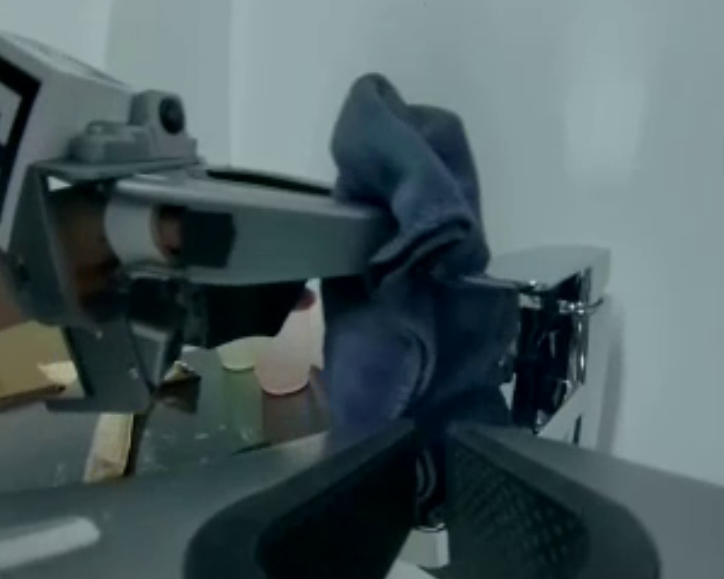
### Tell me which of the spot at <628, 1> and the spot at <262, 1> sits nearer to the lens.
The spot at <628, 1>.

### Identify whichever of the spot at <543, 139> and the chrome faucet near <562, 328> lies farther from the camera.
The spot at <543, 139>.

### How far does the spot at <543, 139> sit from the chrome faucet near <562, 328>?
14.1 cm.

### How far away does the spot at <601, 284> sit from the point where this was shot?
15.1 cm.

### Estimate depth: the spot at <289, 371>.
40.8 cm.

